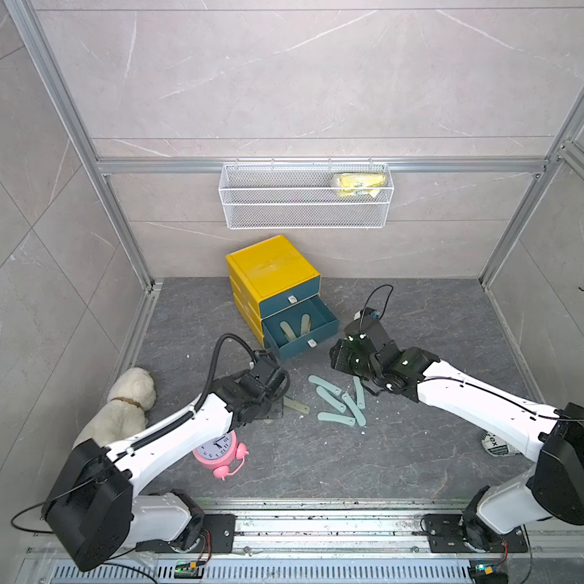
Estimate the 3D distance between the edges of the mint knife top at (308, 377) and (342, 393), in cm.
10.0
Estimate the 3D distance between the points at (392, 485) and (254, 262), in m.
0.653
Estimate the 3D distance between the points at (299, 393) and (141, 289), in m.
0.706
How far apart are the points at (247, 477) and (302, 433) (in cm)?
16.4
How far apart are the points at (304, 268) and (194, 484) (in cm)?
59.1
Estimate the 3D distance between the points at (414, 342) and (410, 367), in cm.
51.7
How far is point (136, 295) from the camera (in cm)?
121.8
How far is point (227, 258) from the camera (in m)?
0.983
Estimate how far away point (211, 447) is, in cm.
85.0
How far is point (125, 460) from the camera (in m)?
0.441
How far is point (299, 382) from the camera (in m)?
0.984
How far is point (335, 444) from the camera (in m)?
0.877
